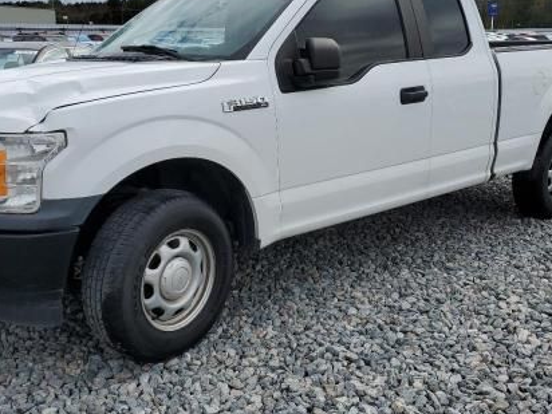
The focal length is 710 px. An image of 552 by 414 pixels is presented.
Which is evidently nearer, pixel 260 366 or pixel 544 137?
pixel 260 366

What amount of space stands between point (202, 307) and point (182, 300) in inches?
4.8

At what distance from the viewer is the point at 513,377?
3469 mm

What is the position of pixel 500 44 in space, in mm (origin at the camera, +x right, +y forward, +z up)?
(1891, 6041, 1368)

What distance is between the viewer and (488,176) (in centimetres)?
527

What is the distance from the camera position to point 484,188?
7379 mm

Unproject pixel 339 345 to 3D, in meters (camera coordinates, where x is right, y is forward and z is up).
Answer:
(0.33, 3.81, -0.73)

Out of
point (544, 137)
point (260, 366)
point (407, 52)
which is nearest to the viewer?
point (260, 366)

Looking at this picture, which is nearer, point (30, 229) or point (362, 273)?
point (30, 229)

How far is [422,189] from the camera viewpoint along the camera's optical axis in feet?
15.5

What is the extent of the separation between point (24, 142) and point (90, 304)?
31.2 inches

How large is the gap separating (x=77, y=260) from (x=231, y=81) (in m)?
1.21

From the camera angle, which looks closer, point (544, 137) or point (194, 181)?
point (194, 181)

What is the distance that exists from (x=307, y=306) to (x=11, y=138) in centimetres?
208

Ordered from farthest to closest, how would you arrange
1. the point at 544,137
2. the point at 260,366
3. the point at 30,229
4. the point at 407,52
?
the point at 544,137, the point at 407,52, the point at 260,366, the point at 30,229

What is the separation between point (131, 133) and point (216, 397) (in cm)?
127

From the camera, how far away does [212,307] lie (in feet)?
12.1

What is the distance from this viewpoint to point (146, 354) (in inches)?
134

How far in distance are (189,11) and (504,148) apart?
8.33 feet

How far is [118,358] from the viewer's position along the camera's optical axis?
3.63 m

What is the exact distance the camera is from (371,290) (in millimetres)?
4569

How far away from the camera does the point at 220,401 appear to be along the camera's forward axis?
326 centimetres

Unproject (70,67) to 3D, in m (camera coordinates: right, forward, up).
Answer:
(-1.11, 3.81, 0.76)
